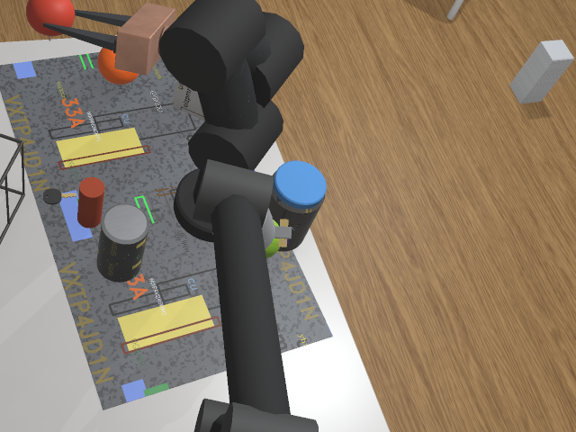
Straight-line distance, the cylinder near (90,202) to the jar near (297,198): 0.30 metres.
A straight line from the key near (56,196) to the can near (121,242) would be 0.21 metres long.
The depth of the key near (56,196) is 1.24 metres.
The cylinder near (90,202) appears at a camera distance of 1.17 metres.
The additional distance from the camera to pixel (502,149), beyond the can near (121,242), is 1.65 metres.
From the viewpoint of this photo, the jar near (297,198) is 1.18 metres away.
